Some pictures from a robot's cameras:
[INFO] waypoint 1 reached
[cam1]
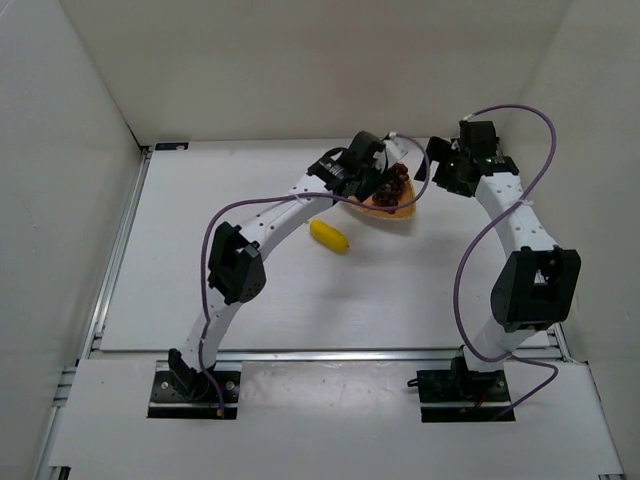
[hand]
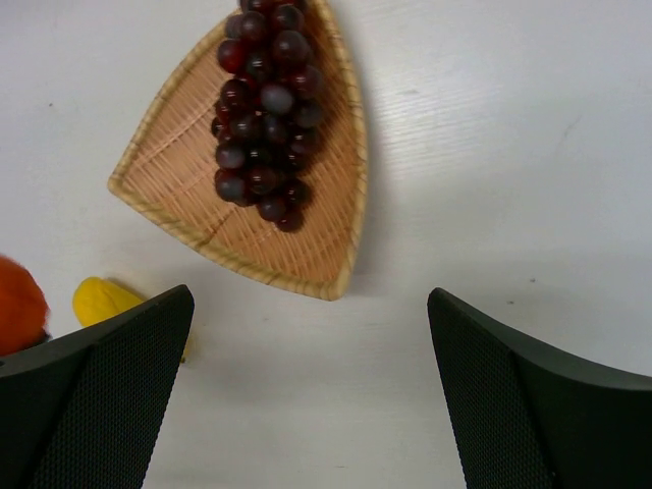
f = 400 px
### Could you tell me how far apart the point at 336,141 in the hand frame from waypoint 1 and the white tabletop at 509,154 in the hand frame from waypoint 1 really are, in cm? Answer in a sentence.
Taking depth into account, the point at 336,141 in the hand frame from waypoint 1 and the white tabletop at 509,154 in the hand frame from waypoint 1 are 12 cm apart.

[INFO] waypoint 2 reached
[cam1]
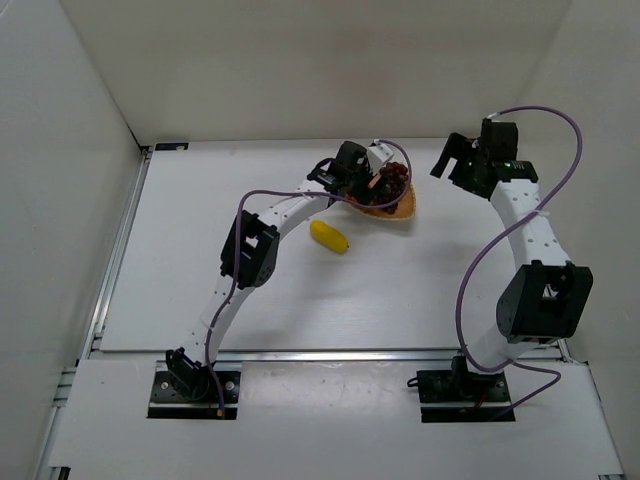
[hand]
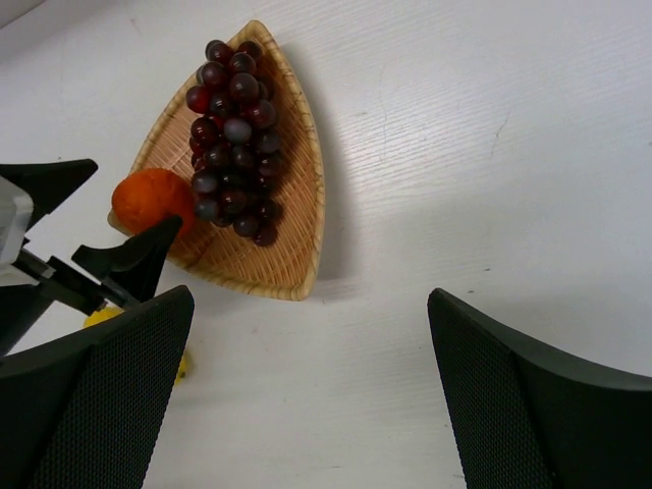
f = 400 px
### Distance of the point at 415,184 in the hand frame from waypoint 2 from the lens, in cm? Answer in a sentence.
The picture puts the point at 415,184 in the hand frame from waypoint 2 at a depth of 32 cm.

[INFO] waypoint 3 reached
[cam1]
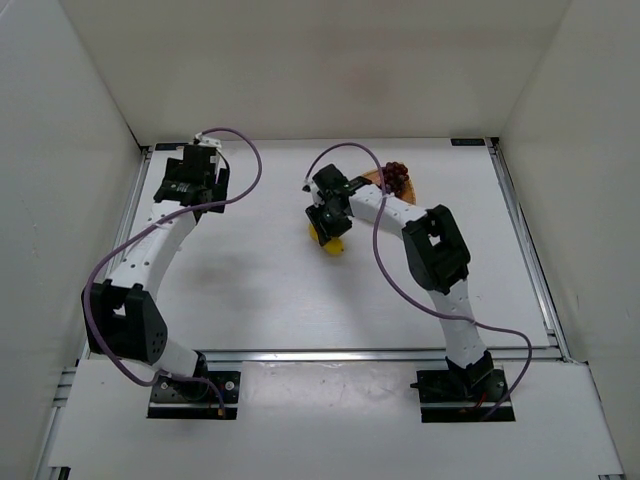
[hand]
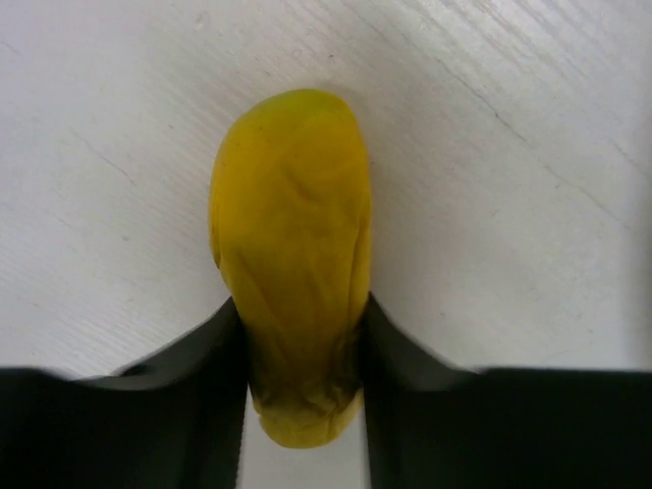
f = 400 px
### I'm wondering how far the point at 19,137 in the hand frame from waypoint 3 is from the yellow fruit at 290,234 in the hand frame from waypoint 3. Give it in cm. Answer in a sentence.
The direct distance between the yellow fruit at 290,234 in the hand frame from waypoint 3 and the point at 19,137 in the hand frame from waypoint 3 works out to 11 cm.

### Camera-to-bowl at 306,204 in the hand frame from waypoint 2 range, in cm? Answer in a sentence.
Looking through the camera, the bowl at 306,204 in the hand frame from waypoint 2 is about 33 cm away.

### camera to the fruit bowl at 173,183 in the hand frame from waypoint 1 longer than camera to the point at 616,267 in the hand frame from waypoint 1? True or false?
true

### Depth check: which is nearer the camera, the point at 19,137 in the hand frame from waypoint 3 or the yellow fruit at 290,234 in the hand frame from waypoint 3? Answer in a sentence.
Between the yellow fruit at 290,234 in the hand frame from waypoint 3 and the point at 19,137 in the hand frame from waypoint 3, the nearer to the camera turns out to be the yellow fruit at 290,234 in the hand frame from waypoint 3.

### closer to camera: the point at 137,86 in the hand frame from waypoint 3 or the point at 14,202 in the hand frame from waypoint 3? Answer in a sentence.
Of the point at 137,86 in the hand frame from waypoint 3 and the point at 14,202 in the hand frame from waypoint 3, nearest the camera position is the point at 137,86 in the hand frame from waypoint 3.

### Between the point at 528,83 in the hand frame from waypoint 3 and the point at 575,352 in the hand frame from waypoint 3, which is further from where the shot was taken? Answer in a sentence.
Measured from the camera, the farther of the point at 575,352 in the hand frame from waypoint 3 and the point at 528,83 in the hand frame from waypoint 3 is the point at 575,352 in the hand frame from waypoint 3.

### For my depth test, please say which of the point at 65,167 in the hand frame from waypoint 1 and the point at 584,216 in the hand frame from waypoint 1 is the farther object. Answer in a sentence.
For the point at 65,167 in the hand frame from waypoint 1 versus the point at 584,216 in the hand frame from waypoint 1, the deeper object is the point at 65,167 in the hand frame from waypoint 1.

